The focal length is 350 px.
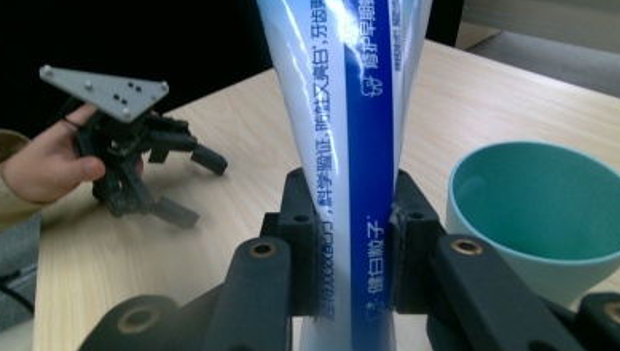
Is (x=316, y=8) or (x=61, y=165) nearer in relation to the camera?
(x=316, y=8)

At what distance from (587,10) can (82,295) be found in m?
1.62

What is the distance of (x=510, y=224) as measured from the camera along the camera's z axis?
23.5 cm

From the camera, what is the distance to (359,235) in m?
0.08

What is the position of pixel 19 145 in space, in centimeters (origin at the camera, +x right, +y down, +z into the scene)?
(-29.2, -3.0, 35.1)

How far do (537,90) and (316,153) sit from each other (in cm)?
44.2

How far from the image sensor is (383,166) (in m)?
0.08

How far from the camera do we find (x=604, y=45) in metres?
1.20

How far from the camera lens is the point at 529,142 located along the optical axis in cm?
20.4

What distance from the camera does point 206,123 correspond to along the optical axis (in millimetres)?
498

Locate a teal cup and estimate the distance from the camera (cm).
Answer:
(553, 211), 21.2 cm

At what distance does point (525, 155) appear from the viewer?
0.21 metres

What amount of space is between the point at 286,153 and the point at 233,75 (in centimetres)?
51.7

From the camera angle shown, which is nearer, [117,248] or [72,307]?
[72,307]

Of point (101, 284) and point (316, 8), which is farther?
point (101, 284)

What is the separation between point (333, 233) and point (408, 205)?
1.9cm

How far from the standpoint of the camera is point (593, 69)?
1439mm

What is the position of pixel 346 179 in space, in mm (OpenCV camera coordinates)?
(9, 1, 81)
